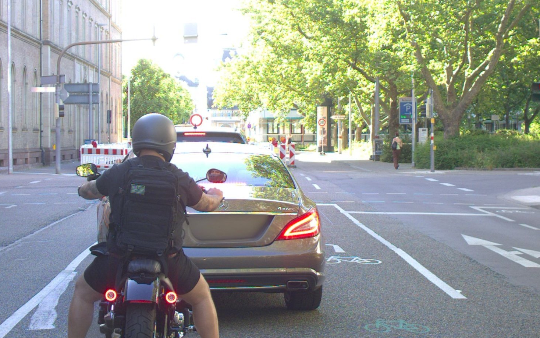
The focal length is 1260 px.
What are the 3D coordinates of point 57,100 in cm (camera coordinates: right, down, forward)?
(-1022, -326, 6047)

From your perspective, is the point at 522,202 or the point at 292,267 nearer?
the point at 292,267

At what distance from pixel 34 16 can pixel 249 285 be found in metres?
47.2

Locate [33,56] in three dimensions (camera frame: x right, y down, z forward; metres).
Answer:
(-10.34, -4.91, 54.90)

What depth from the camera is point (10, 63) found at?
5025 cm

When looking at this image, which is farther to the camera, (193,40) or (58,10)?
(58,10)

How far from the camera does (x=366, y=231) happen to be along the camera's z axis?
65.1 ft

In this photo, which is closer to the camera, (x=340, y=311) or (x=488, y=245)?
(x=340, y=311)

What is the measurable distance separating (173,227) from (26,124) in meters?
47.6

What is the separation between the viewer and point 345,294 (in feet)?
39.2

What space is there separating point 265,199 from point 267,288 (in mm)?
713

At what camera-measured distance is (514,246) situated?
17.8 m

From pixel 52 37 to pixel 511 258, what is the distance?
153 ft

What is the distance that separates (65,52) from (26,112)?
30.8ft

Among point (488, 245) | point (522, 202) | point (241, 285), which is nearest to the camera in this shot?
point (241, 285)

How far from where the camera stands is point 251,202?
386 inches

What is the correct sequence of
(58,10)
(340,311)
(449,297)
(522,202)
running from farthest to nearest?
(58,10)
(522,202)
(449,297)
(340,311)

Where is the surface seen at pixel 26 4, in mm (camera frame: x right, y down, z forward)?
(-10401, -6973, 53478)

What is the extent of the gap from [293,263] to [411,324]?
4.03ft

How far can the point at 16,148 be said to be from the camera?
5090 centimetres

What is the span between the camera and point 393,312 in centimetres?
1094

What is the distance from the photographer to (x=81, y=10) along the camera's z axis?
228 ft

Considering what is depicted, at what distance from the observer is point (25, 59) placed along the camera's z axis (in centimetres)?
5300
